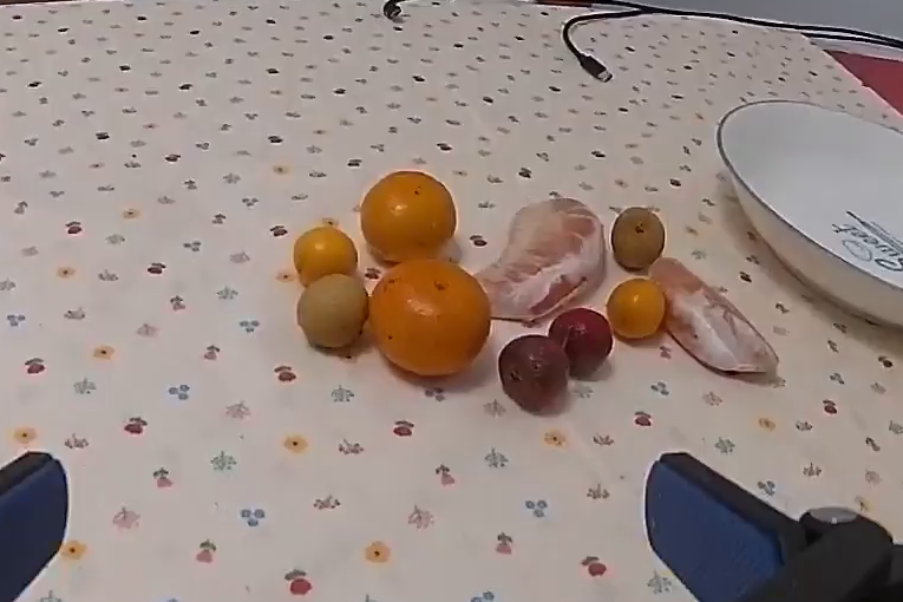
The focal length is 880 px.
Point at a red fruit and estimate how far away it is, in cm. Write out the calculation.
Pixel: (530, 361)
Edges: (533, 335), (533, 411)
Apparent span = 411 − 335 = 76 px
Physical span ≈ 2.6 cm
Distance = focal length × physical span / apparent span = 880 × 2.6 / 76 = 30.1 cm
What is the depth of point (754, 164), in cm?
44.4
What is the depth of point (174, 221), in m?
0.376
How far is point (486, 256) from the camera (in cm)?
37.8
